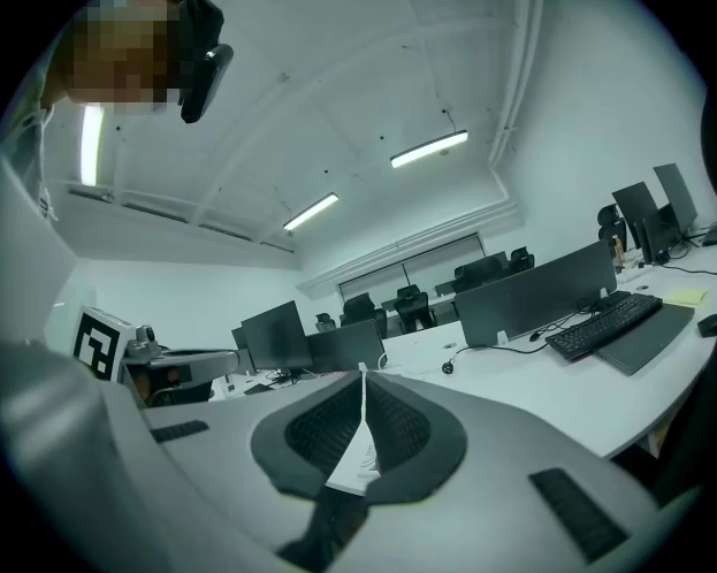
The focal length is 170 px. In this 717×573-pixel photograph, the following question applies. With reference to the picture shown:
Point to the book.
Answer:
[356,458]

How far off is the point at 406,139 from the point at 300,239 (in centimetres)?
351.3

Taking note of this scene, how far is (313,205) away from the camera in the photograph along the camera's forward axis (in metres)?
2.732

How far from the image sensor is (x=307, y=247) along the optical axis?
4564 mm

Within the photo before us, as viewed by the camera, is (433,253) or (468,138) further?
(433,253)

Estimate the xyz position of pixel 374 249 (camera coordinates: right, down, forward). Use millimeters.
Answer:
(337, -786, 3591)

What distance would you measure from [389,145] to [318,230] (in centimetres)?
265.9

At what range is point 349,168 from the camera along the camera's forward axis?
9.213 ft

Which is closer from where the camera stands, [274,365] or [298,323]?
[298,323]

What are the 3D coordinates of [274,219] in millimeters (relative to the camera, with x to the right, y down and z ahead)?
(-1907, -1519, 3596)

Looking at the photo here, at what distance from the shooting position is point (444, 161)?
284.7cm

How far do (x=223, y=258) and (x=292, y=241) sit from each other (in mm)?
1999

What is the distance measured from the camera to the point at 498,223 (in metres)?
2.953

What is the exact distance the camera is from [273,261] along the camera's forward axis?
4080 mm

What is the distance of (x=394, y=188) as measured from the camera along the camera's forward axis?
11.539 feet

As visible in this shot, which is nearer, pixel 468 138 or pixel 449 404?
pixel 449 404

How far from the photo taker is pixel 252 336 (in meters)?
1.073

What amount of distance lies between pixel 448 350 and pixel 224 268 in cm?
377.3
